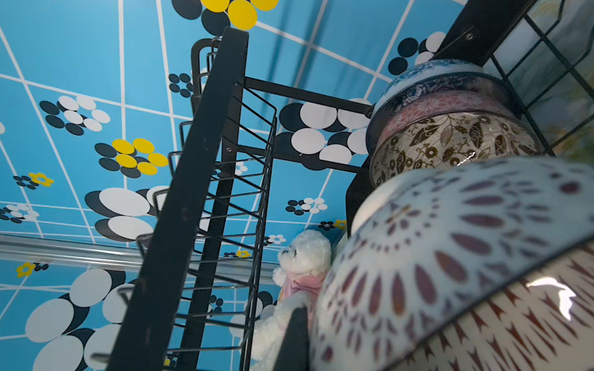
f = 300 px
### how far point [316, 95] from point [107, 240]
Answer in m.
0.687 m

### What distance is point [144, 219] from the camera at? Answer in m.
0.671 m

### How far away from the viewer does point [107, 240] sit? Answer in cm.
73.9 cm

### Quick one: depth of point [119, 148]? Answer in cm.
50.2 cm

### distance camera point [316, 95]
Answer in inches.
11.1 in

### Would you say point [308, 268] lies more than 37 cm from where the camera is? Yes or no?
yes

